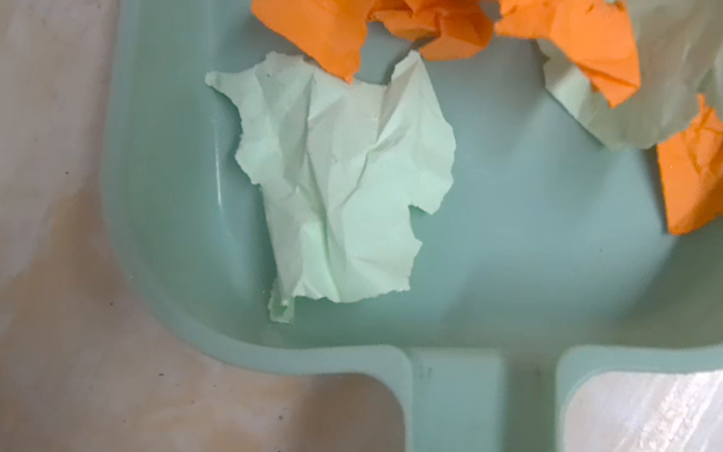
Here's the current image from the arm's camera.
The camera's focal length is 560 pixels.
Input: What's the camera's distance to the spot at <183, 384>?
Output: I'd say 5.5 inches.
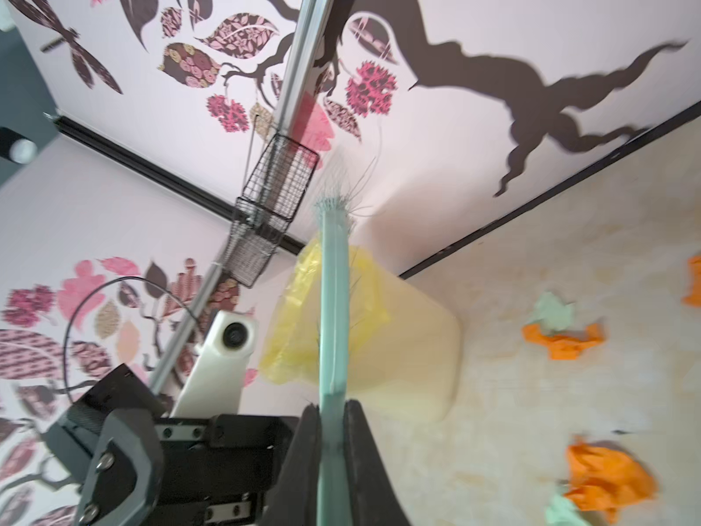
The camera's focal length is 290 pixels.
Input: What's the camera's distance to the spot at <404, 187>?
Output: I'd say 23.0 inches.
